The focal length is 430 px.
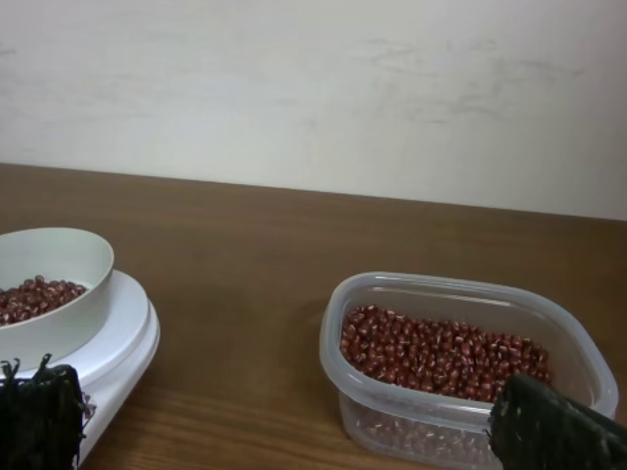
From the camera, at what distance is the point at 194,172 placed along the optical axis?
650mm

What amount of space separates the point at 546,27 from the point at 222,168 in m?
0.45

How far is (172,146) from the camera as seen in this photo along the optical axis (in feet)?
2.08

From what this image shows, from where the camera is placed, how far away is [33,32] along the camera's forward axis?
1.904ft

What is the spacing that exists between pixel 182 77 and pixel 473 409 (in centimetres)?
54.3

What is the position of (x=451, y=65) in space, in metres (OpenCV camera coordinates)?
(0.169, -0.208, 0.533)

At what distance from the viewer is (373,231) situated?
53.5cm

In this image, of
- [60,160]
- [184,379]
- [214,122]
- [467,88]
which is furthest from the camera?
[60,160]

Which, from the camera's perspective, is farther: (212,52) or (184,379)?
(212,52)

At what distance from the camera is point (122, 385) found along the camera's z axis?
0.28m

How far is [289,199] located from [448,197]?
0.734ft

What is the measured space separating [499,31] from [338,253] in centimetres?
32.2

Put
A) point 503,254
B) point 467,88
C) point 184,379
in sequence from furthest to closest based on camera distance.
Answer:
point 467,88, point 503,254, point 184,379

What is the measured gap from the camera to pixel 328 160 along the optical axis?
612 mm

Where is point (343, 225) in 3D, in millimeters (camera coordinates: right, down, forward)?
(38, -12, 546)

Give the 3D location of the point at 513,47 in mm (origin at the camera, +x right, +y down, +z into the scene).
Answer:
(236, -222, 514)

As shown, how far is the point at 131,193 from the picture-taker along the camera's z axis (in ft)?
1.96

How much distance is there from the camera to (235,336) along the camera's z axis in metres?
0.36

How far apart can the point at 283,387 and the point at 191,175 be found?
0.43 metres

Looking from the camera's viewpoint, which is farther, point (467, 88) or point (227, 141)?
point (227, 141)

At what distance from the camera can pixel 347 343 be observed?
10.87 inches

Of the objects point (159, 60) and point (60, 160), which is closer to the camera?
point (159, 60)

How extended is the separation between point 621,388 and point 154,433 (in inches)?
13.43
